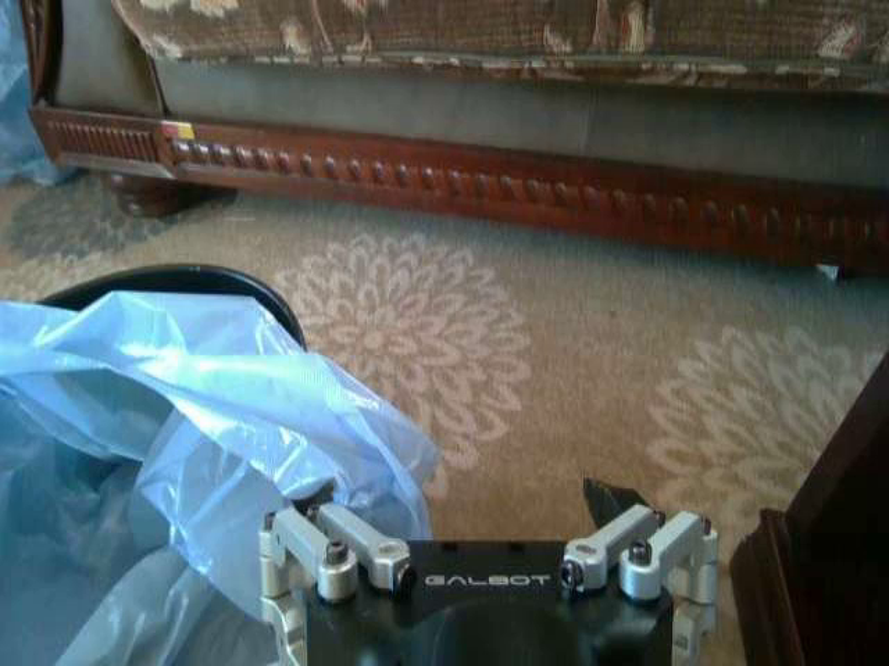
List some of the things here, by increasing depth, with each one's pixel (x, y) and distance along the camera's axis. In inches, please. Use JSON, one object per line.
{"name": "dark wooden furniture", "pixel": [811, 583], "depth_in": 13.7}
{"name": "brown wooden sofa", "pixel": [752, 128], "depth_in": 22.3}
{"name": "dark wooden furniture", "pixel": [779, 221], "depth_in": 23.7}

